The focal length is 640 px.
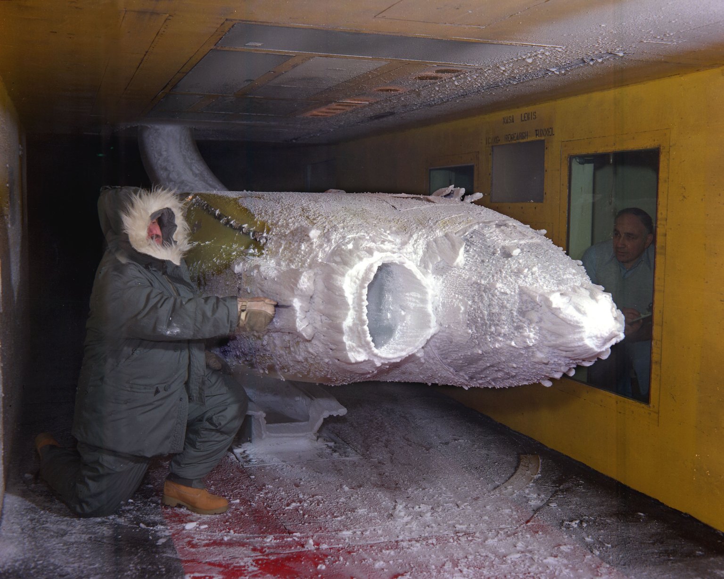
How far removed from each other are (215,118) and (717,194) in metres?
3.52

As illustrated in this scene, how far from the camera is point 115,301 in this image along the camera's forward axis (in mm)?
2605

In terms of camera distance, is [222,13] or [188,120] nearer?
[222,13]

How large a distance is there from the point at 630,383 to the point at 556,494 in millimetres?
738

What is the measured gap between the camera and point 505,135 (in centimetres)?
437

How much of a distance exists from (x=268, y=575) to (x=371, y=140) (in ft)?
14.7

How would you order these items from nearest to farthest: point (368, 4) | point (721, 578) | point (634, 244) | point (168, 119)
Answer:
point (368, 4), point (721, 578), point (634, 244), point (168, 119)

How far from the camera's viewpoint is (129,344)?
8.79ft

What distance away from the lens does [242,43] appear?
2.77 meters

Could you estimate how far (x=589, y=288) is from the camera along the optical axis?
2.62 meters

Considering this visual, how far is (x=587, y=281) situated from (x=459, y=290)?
21.1 inches

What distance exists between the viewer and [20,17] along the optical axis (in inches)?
92.3

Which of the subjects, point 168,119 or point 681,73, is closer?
point 681,73

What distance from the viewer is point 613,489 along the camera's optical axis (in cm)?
346

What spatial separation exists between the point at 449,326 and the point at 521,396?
181 cm

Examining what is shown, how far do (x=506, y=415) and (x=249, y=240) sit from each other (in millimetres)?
2381

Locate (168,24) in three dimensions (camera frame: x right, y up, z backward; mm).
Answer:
(-743, 1015, -2453)

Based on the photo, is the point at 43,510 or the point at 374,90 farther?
the point at 374,90

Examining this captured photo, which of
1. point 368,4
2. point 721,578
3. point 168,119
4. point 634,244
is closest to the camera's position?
point 368,4

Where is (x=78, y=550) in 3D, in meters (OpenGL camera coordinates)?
(-1.11, -1.03, -2.51)

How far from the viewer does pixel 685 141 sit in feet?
10.2

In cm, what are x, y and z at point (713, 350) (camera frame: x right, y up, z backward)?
(163, -28, -297)

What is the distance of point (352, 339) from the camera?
2.57 meters
